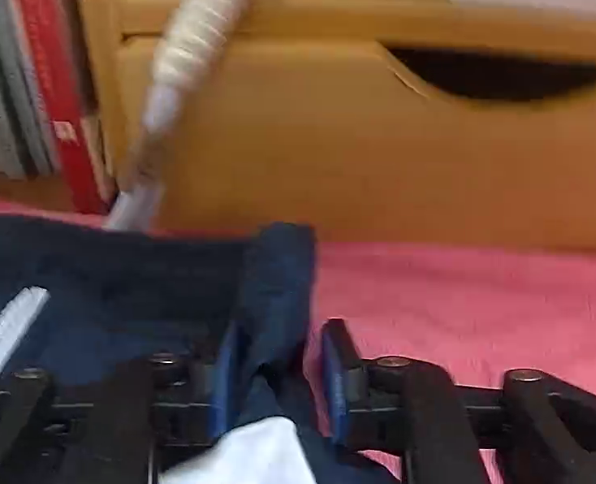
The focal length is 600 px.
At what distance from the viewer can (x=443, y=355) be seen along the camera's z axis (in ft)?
0.57

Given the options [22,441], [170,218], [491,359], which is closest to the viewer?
[22,441]

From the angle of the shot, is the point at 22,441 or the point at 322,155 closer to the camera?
the point at 22,441

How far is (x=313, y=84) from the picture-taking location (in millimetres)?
171

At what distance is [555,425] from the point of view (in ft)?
0.25

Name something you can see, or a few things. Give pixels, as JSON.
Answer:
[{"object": "white cable", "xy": [190, 38]}]

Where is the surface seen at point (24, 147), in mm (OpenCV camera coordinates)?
(-112, -37, 230)

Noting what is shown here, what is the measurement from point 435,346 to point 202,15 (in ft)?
0.38

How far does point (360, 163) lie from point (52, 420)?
0.13 metres

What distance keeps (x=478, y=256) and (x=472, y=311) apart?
23 millimetres

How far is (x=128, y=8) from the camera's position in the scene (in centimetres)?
17.0

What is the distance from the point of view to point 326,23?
0.531ft

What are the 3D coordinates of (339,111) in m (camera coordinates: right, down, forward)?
(0.012, -0.038, 0.175)

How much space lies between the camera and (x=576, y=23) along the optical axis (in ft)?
0.49

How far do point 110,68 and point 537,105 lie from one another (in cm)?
13.1

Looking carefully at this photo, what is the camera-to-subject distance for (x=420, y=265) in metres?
0.20

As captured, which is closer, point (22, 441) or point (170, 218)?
point (22, 441)

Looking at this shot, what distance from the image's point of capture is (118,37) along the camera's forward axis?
17.5 cm
